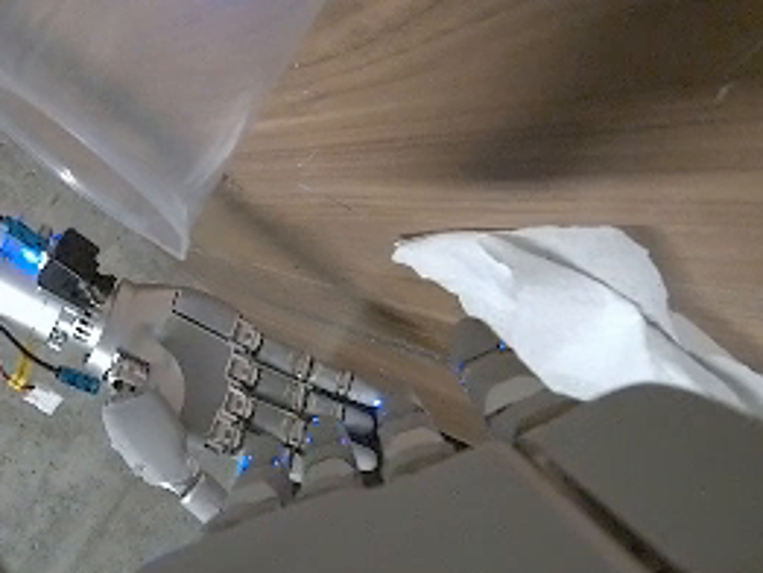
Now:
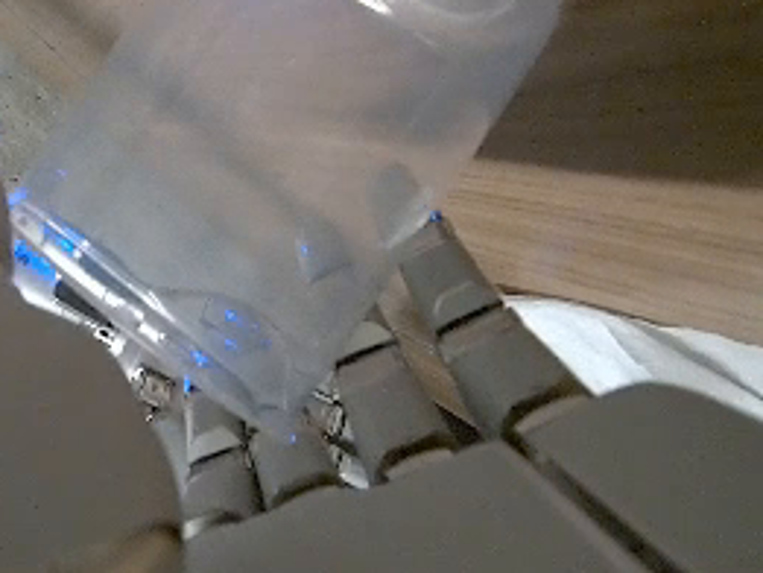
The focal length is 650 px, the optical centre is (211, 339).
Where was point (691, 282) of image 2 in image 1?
[519, 180]
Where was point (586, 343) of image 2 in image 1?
[471, 270]
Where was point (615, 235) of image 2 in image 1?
[463, 152]
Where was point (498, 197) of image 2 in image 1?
[381, 141]
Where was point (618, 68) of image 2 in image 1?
[425, 3]
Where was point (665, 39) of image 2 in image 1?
out of view
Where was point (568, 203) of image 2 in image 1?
[426, 130]
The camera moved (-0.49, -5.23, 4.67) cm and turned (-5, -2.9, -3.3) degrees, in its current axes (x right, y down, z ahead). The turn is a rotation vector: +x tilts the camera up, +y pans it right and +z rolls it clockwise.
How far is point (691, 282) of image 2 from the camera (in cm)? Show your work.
Match in image 1: (519, 180)
Lens distortion: small, but non-square pixels can throw off triangulation
Depth ≈ 18.0 cm
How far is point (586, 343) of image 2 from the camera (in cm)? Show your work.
Match in image 1: (471, 270)
Lens distortion: small
Corrected for the turn = (471, 270) rotated by (5, 2.9, 3.3) degrees = (519, 226)
Disparity in y = 226 − 343 = -117 px
Pixels from centre = 226 − 339 = -113 px
Depth = (focal length × move down − pixels from centre × move ahead) ÷ disparity = (650 × (-5.23) − (-113) × 4.67) ÷ (-117) = (-3399.5 − (-527.71)) ÷ (-117) = -2871.79 ÷ (-117) = 24.5 cm
